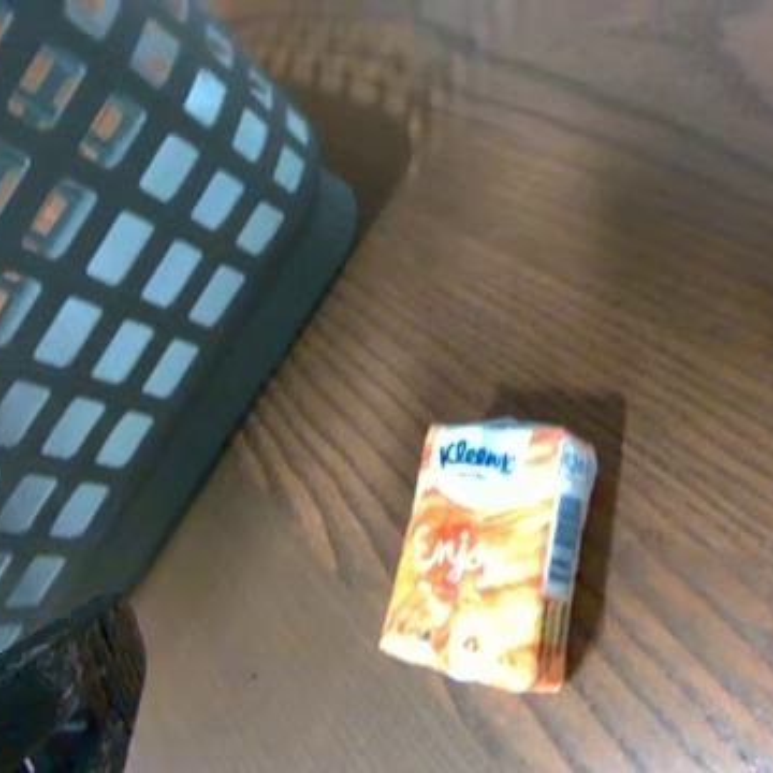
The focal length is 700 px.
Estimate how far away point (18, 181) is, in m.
0.219
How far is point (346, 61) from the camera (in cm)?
40.1
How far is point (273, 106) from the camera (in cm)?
28.5
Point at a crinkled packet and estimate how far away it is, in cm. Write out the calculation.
Location: (475, 623)
Edges: (469, 679), (509, 419)
Size in pixels = √((509 - 469)² + (679 - 419)²) = 263 px
Real size ≈ 7.7 cm
Depth = focal length × real size / size in pixels = 700 × 7.7 / 263 = 20.5 cm
